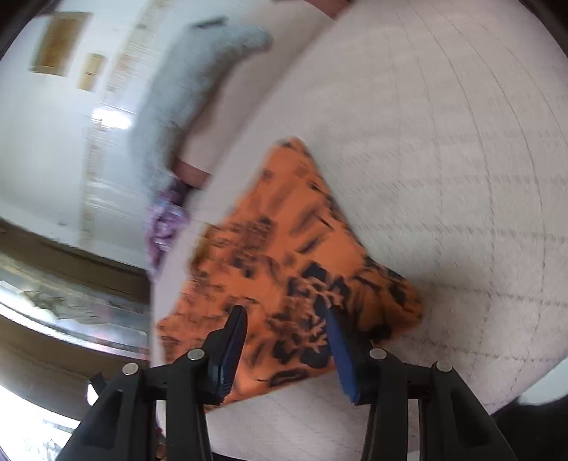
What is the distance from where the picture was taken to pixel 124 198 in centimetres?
101.6

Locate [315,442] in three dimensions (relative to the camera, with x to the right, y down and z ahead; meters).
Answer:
(0.026, 0.169, 0.123)

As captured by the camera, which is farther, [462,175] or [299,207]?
[299,207]

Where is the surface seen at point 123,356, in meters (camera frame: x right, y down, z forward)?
(-0.862, 0.647, 0.854)

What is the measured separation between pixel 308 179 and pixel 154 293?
902 millimetres

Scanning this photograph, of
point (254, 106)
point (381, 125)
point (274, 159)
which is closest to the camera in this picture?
point (381, 125)

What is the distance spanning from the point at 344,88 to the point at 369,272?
25.3 cm

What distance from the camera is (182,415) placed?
0.04 m

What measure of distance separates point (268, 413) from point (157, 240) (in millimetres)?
724

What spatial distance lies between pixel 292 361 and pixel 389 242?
4.07 inches

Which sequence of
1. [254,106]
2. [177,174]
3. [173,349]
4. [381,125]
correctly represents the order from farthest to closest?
[177,174] → [254,106] → [173,349] → [381,125]

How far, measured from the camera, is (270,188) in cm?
24.2

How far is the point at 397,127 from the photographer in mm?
168

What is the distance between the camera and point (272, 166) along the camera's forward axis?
0.26m

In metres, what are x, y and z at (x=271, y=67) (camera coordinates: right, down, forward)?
(-0.035, -0.450, 0.511)

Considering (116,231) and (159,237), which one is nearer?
(159,237)

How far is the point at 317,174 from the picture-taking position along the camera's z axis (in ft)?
0.69

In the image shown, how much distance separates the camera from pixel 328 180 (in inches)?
8.62

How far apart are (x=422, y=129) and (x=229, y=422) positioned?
1.220ft

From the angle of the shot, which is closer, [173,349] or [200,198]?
[173,349]

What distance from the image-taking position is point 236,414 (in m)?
0.20

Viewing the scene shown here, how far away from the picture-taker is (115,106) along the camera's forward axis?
2.218 feet

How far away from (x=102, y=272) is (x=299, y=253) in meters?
1.47
